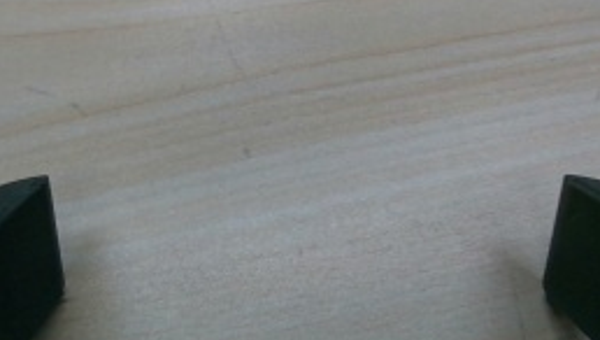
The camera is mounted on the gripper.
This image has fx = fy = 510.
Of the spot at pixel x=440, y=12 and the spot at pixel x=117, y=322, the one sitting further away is the spot at pixel x=440, y=12.
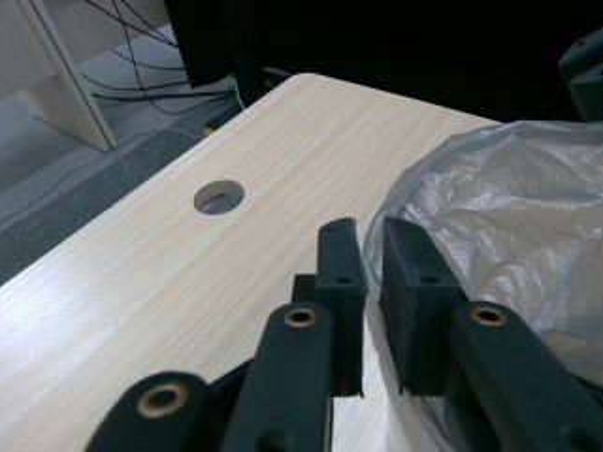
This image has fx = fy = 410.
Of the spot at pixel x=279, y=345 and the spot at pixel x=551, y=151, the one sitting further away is the spot at pixel x=551, y=151.
